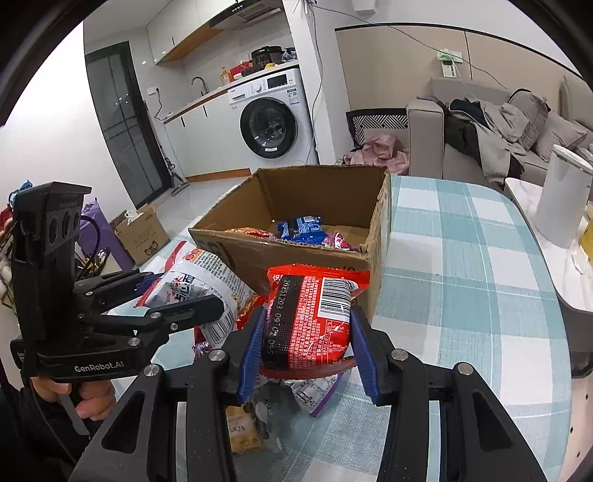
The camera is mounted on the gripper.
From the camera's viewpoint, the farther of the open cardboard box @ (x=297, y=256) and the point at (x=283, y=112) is the point at (x=283, y=112).
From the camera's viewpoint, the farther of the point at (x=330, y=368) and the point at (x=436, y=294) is the point at (x=436, y=294).
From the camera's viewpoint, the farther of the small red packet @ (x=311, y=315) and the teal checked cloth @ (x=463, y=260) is the teal checked cloth.
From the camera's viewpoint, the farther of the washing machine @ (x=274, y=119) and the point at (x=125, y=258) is the washing machine @ (x=274, y=119).
